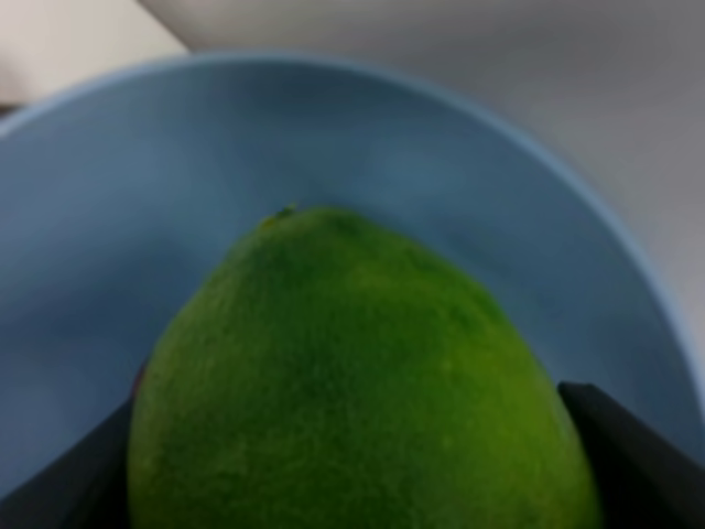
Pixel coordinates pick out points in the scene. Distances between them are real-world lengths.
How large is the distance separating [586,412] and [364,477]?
1.86 inches

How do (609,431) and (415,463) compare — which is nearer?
(415,463)

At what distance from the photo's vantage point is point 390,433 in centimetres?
7.7

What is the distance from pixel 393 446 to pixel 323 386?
1.1cm

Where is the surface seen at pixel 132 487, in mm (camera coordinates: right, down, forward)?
(-30, 30, 92)

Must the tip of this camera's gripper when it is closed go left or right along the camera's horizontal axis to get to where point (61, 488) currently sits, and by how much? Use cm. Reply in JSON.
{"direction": "left", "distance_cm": 3.8}

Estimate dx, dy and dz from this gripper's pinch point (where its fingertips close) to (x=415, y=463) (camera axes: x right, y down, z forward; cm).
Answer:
(0.4, -0.8, -4.5)

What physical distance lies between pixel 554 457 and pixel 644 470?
14 mm

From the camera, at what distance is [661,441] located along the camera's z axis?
9.7 cm

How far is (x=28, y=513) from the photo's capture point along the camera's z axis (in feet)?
0.256

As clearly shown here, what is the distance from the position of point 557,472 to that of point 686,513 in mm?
15

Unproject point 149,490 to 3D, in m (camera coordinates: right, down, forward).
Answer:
(-0.026, 0.028, 0.085)

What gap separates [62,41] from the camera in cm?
27.1

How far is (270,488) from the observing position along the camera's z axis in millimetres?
74

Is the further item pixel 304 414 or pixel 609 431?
pixel 609 431

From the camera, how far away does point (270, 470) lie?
75 mm

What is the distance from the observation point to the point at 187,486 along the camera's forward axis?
0.079 metres

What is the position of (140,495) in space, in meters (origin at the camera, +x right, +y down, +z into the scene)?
(-0.028, 0.030, 0.088)

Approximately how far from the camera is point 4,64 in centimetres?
26.5

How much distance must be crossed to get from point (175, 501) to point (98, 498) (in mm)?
10

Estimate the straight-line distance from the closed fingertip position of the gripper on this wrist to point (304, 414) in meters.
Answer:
0.045

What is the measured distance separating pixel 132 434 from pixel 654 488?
0.070 meters

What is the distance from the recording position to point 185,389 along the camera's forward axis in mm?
86
